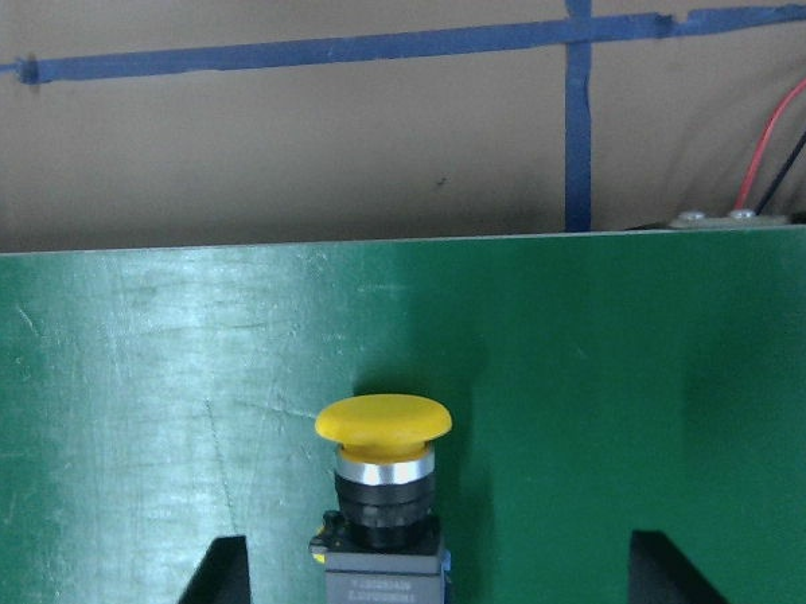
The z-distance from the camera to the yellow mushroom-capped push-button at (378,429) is 17.9 centimetres.
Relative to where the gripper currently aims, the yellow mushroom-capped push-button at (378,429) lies 1.5 centimetres to the left and 2.6 centimetres up.
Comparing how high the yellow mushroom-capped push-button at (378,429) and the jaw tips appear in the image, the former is higher.
